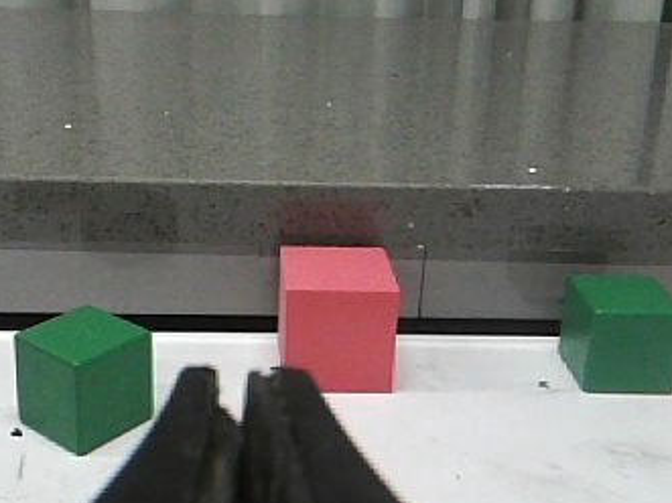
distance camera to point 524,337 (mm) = 607
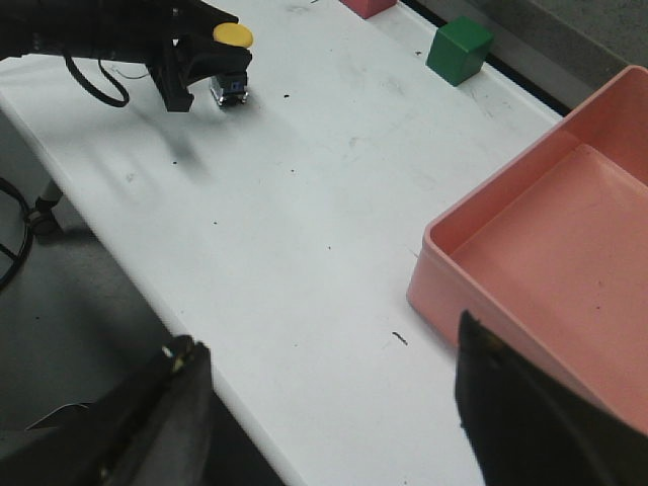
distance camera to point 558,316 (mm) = 434
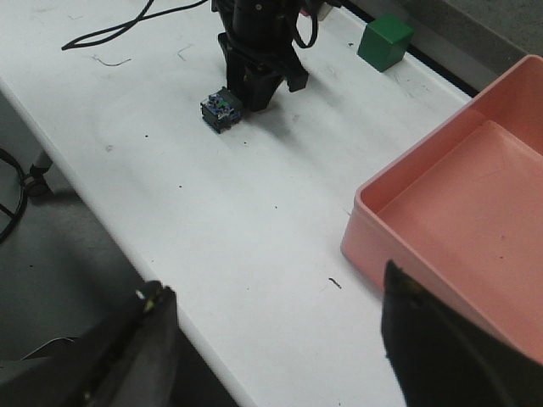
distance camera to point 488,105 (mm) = 480
